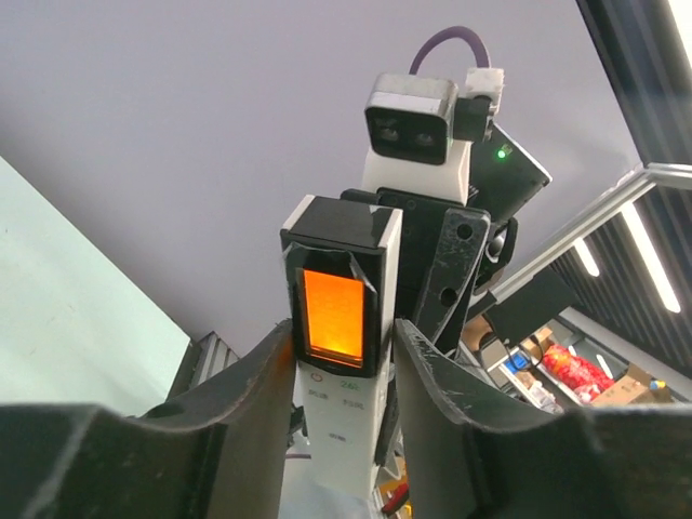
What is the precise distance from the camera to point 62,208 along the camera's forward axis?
0.699 meters

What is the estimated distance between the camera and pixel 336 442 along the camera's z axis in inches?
6.92

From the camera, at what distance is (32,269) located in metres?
0.513

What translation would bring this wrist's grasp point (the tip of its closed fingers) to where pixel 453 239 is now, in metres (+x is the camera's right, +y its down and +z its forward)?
(0.054, -0.029, 0.064)

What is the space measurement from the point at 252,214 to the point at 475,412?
73.3 cm

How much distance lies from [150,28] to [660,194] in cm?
310.4

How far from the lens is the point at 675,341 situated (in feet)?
12.105

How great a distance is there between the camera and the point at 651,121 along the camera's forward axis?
230.4cm

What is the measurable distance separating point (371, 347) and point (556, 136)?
843 millimetres

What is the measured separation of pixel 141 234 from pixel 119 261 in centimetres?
6.4

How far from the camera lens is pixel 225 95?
2.271 ft

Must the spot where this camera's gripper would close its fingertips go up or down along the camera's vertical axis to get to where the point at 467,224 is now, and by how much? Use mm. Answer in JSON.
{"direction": "up", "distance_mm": 37}

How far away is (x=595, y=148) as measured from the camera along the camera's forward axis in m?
0.853

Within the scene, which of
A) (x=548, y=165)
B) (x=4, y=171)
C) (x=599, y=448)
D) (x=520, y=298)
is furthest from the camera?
(x=520, y=298)

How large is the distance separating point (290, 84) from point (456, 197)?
0.566 meters

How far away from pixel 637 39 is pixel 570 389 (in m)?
3.138

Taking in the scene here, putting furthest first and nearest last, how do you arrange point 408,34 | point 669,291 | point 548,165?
point 669,291 > point 548,165 > point 408,34

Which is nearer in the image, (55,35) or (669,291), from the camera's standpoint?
(55,35)

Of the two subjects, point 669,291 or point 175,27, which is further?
point 669,291

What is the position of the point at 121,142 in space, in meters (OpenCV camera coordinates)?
(-0.374, -0.198, 0.687)

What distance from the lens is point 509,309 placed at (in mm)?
1033

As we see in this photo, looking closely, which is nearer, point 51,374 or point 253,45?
point 51,374

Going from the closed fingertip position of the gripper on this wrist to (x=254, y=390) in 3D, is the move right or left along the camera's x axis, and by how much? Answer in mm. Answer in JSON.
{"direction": "left", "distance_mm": 17}

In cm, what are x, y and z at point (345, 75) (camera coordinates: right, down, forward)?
(-0.8, -31.9, 71.5)

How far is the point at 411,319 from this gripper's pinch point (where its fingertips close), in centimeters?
7.4

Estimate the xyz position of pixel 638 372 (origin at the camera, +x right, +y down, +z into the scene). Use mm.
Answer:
(2647, 1006, 3835)

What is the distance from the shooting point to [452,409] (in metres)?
0.072
